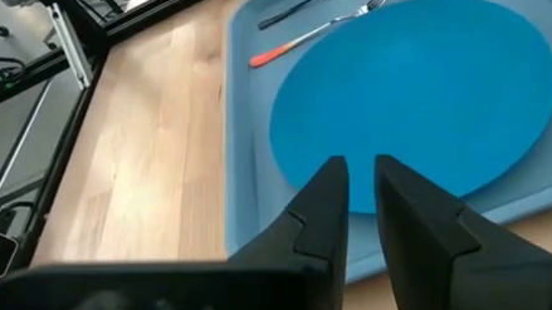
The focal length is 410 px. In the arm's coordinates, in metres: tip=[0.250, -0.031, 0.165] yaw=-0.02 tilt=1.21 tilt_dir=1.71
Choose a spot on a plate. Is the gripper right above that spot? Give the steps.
Plate: at (416, 101)
Where the gripper would land: below the image
Gap right in the image ≈ 0.001 m
Gap up in the image ≈ 0.200 m
Image right, in the arm's axes = (cos(yaw), sin(yaw)) = (cos(-0.02), sin(-0.02)) = (1.000, -0.020)
Image up, in the arm's axes = (-sin(yaw), cos(yaw)) = (0.020, 1.000)
Move = gap right × image right + gap up × image up = 0.001 × (1.000, -0.020) + 0.200 × (0.020, 1.000) = (0.005, 0.200) m
Target = tip + move = (0.250, -0.031) + (0.005, 0.200) = (0.255, 0.169) m
Length of the move = √(0.005² + 0.200²) = 0.200 m
Lined up (within 0.02 m)? 0.200 ≥ 0.02, so no
